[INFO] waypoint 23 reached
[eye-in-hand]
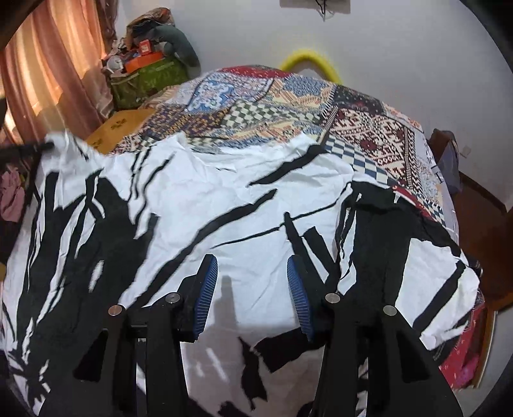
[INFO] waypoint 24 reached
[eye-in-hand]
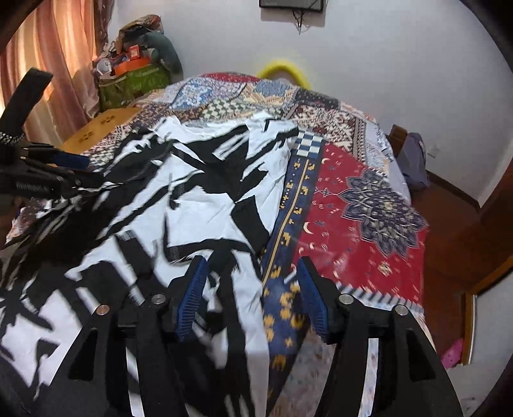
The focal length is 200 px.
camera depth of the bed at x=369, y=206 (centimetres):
18.9
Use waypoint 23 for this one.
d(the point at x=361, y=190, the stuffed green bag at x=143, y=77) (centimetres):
152.7
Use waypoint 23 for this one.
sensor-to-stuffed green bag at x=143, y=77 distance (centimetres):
101.0
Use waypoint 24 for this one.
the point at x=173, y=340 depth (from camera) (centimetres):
6.0
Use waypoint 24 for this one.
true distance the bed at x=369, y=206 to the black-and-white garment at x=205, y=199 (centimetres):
17.9
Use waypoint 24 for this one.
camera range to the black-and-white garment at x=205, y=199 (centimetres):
20.7
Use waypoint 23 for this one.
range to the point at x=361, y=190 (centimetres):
16.3
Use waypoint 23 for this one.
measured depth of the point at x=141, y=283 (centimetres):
15.1
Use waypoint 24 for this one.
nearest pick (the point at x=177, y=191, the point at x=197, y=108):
point at x=177, y=191
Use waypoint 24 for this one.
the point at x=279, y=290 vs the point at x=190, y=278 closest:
point at x=190, y=278
